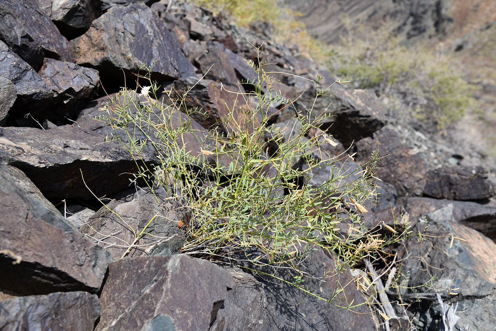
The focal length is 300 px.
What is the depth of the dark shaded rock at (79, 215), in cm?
201.2
